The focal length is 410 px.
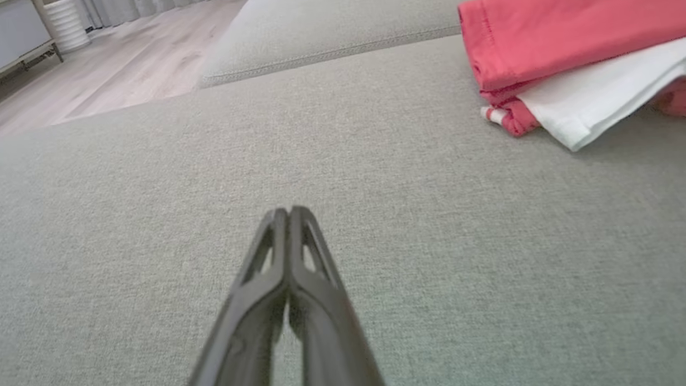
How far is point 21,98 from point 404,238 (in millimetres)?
2621

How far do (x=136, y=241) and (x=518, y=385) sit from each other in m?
0.208

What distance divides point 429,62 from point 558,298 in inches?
10.00

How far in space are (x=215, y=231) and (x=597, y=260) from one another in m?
0.187

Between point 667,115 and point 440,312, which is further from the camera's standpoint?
point 667,115

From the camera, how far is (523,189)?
22.6 centimetres

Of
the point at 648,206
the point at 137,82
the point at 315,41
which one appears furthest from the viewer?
the point at 137,82

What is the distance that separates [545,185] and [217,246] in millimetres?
176

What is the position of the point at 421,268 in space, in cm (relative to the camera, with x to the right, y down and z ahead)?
(3.6, 3.5, 19.8)

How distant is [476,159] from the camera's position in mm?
250

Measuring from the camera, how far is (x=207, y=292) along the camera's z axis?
0.202 meters

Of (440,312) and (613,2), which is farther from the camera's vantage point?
(613,2)

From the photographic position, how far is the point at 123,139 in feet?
1.171

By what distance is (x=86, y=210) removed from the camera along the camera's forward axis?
270mm

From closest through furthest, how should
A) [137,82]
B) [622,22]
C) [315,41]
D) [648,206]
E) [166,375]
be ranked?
[166,375]
[648,206]
[622,22]
[315,41]
[137,82]

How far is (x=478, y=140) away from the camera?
0.865 feet

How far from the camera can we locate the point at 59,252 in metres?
0.241

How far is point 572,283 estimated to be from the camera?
0.184 m

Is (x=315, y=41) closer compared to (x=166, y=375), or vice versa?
(x=166, y=375)

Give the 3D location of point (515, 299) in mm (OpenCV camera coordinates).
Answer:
(71, 44, 182)

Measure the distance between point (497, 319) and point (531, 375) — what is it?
0.076ft

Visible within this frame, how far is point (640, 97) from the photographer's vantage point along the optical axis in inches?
8.83

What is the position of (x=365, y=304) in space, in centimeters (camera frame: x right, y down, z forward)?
(1.0, 5.0, 18.8)
